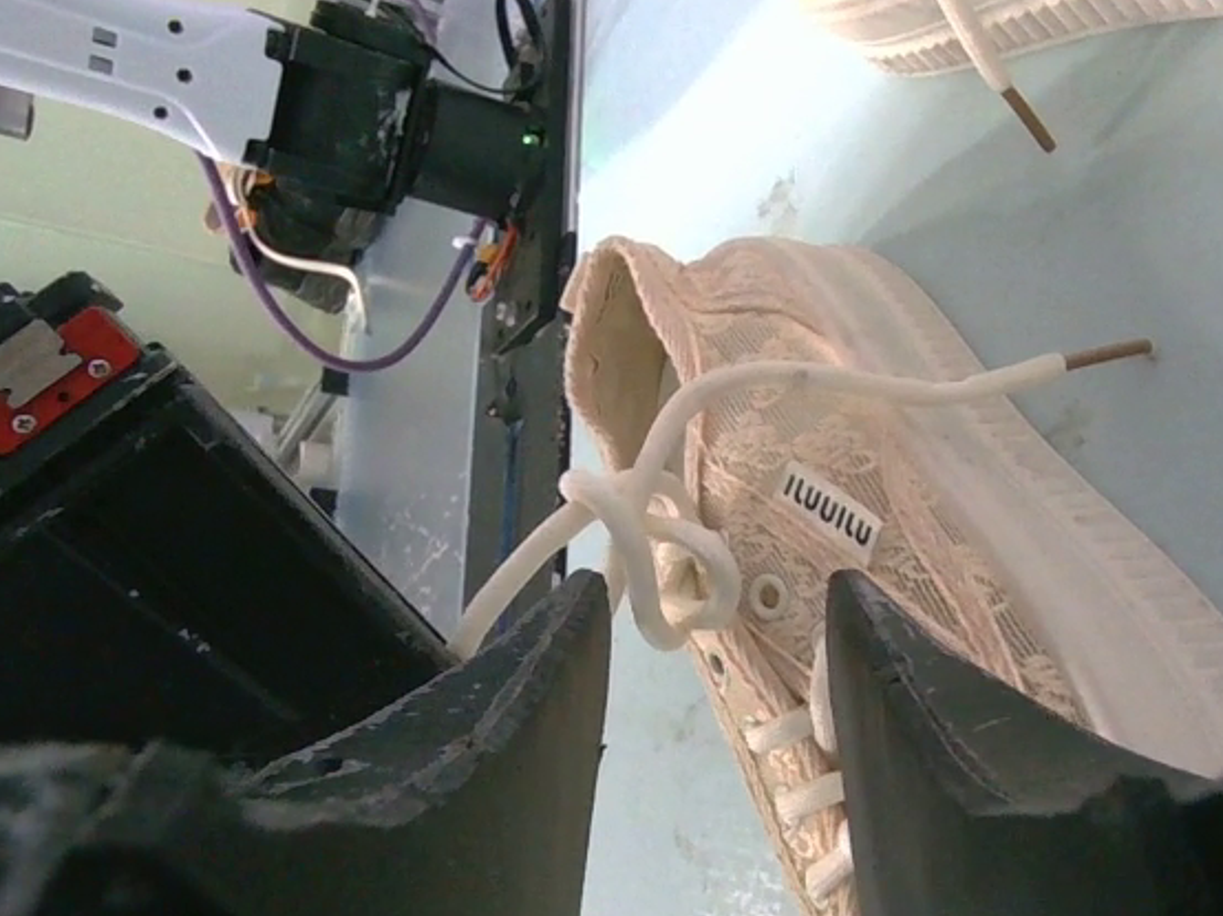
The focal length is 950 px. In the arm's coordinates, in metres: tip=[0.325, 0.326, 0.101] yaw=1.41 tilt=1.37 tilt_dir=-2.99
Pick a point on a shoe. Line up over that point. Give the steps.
Shoe: at (798, 469)
Going straight down, the gripper lands at: (1088, 636)
Error right in the image ~ -0.015 m
Error up in the image ~ 0.029 m
Image right, in the arm's axes = (cos(yaw), sin(yaw)) = (cos(1.41), sin(1.41)) = (0.160, 0.987)
Image up, in the arm's axes = (-sin(yaw), cos(yaw)) = (-0.987, 0.160)
Move = error right * image right + error up * image up = -0.015 * (0.160, 0.987) + 0.029 * (-0.987, 0.160) = (-0.031, -0.010) m
Goal = tip + move = (0.325, 0.326) + (-0.031, -0.010) = (0.294, 0.316) m
Length of the move = sqrt((-0.031)**2 + (-0.010)**2) = 0.033 m
Lined up before the move (within 0.02 m)? 0.033 >= 0.02, so no
